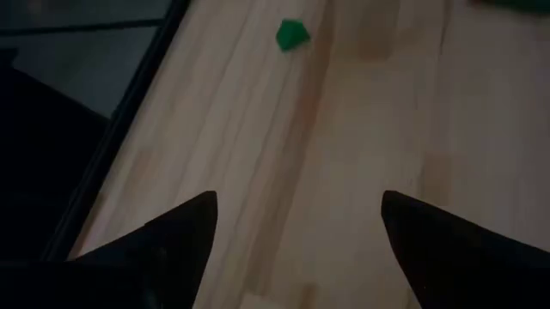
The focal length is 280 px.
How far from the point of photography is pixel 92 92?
2029 mm

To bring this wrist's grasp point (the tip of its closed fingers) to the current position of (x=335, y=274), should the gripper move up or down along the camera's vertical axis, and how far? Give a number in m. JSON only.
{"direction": "down", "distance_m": 0.083}

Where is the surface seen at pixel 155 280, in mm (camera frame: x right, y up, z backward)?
(-28, -29, -64)

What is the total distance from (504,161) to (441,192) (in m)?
0.056

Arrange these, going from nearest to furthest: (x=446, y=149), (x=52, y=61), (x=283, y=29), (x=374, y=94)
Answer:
1. (x=446, y=149)
2. (x=374, y=94)
3. (x=283, y=29)
4. (x=52, y=61)

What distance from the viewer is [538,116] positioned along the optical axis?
0.232 m

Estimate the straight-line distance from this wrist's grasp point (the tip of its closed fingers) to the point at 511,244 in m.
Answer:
0.064

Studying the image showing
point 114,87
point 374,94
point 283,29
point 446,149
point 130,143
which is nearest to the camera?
point 446,149

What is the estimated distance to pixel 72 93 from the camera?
211.7 cm

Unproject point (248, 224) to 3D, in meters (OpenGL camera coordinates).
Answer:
(-0.029, -0.069, -0.286)

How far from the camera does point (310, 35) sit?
355mm

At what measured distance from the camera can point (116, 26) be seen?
7.466 ft

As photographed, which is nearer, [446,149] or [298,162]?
[446,149]

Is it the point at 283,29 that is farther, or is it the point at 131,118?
the point at 131,118

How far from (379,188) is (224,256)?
0.543 ft

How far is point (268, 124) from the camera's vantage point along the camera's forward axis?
12.78 inches

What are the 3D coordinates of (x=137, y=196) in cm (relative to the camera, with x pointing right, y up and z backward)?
(-17.7, -5.0, -35.2)

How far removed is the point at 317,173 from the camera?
0.922ft

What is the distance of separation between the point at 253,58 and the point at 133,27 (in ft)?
7.474

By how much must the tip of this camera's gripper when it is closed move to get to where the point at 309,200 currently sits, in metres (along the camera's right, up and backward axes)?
(0.022, -0.024, -0.164)

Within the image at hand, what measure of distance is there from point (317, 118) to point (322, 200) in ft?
0.299

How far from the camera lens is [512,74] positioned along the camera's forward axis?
0.252 m

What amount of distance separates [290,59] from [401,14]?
0.454ft

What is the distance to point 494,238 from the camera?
0.068 m

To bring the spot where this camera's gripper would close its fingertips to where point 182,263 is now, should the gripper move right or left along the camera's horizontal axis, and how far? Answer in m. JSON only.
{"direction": "left", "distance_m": 0.036}

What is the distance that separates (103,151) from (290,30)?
0.998 feet

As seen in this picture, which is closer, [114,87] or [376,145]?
[376,145]
